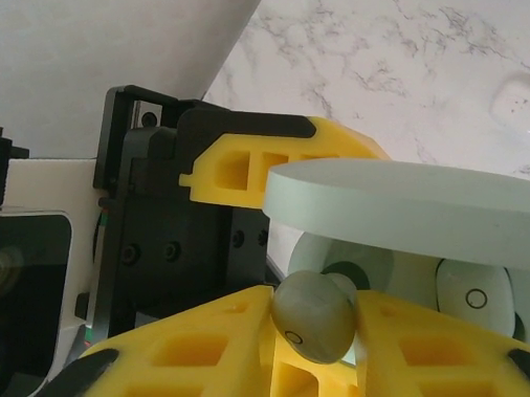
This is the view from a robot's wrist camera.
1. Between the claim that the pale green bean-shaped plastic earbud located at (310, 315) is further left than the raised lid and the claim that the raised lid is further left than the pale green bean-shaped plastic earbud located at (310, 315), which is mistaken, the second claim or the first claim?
The second claim
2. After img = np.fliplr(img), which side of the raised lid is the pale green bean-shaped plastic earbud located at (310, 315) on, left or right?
Right
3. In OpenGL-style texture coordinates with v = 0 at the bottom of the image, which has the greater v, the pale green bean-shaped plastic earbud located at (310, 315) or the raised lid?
The raised lid
